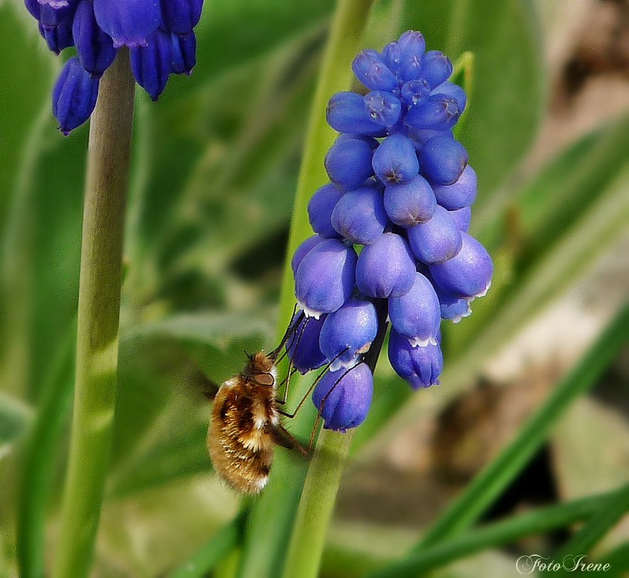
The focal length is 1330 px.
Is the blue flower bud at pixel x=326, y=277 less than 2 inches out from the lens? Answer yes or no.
No
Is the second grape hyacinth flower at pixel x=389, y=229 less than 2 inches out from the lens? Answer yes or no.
No
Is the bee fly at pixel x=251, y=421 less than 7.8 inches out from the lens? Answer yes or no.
Yes
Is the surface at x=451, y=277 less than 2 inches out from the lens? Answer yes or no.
No
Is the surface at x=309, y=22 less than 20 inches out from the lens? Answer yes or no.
Yes
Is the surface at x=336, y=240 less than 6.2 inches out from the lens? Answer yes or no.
Yes
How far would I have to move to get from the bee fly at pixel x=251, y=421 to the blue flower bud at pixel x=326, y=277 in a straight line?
1 inch
